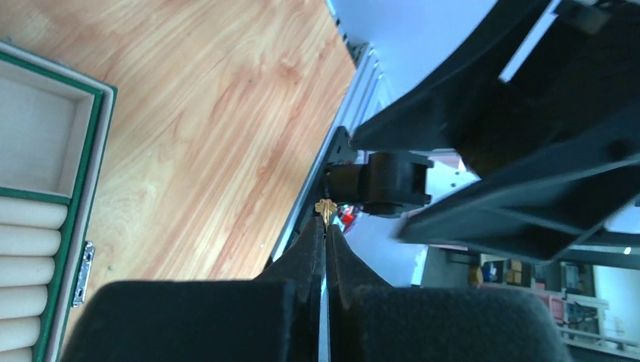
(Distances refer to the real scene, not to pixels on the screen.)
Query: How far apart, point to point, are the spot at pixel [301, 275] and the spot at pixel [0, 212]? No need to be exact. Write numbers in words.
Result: Seven inches
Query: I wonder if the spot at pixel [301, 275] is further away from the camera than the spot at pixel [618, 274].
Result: No
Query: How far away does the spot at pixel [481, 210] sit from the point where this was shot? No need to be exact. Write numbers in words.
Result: Five inches
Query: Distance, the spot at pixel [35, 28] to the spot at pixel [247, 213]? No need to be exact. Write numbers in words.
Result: Nine inches
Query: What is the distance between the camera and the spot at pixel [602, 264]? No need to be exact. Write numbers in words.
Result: One hundred thirty-eight inches
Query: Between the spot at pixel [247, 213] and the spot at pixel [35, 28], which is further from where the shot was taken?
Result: The spot at pixel [247, 213]
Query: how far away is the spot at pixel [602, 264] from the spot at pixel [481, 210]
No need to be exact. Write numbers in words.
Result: One hundred eighty inches
